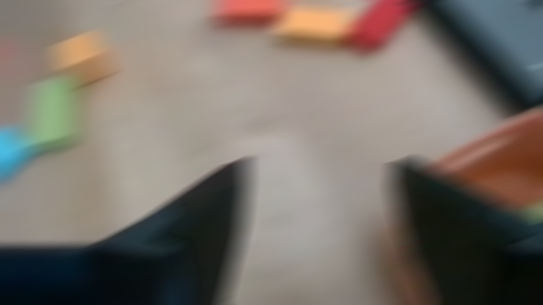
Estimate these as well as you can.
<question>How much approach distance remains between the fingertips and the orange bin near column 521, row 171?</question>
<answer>The axial distance from the jaws to the orange bin near column 521, row 171 is 4.7 in.</answer>
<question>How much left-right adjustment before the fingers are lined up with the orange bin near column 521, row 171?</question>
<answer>In the left-right direction, the orange bin near column 521, row 171 is displaced from the claw by 6.1 in right.</answer>
